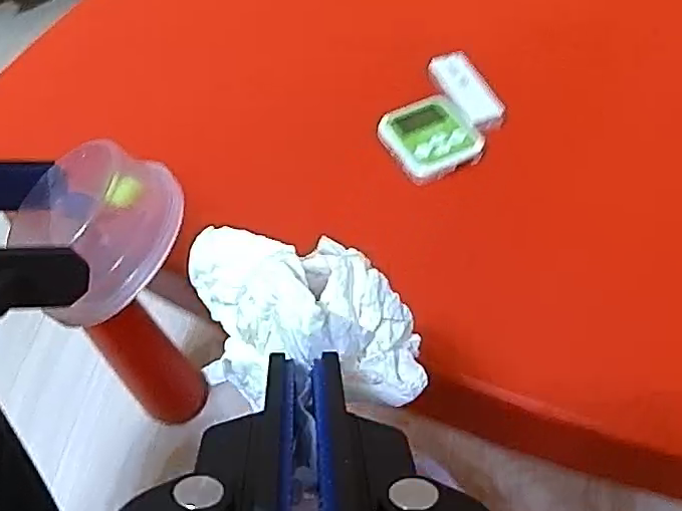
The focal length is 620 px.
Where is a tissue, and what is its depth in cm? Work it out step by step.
Position in the image: (276, 301)
Edge pixels: (213, 318), (410, 315)
Span in the image = sqrt((410 - 213)^2 + (318 - 315)^2) = 197 px
Physical span ≈ 4.5 cm
Depth = focal length * physical span / span in the image = 620 * 4.5 / 197 = 14.2 cm
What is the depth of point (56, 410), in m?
0.794
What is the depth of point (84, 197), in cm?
17.5
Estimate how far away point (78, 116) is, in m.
0.389
